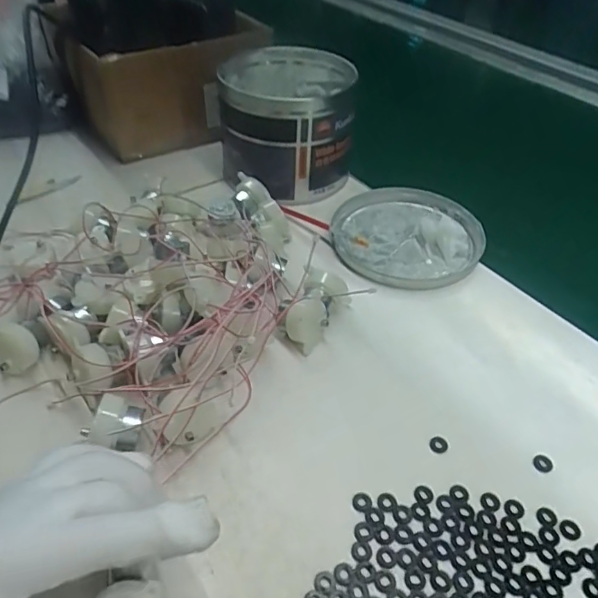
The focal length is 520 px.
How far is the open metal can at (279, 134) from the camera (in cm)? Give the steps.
Endpoints: (287, 45), (287, 204)
Real span: about 15.9 cm
Span in pixels = 204 - 45 = 159 px
Depth = focal length * real span / span in pixels = 520 * 15.9 / 159 = 52.0 cm
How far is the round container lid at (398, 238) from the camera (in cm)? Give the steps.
Endpoints: (330, 220), (484, 250)
Real span: about 14.0 cm
Span in pixels = sqrt((484 - 330)^2 + (250 - 220)^2) = 157 px
Depth = focal length * real span / span in pixels = 520 * 14.0 / 157 = 46.4 cm
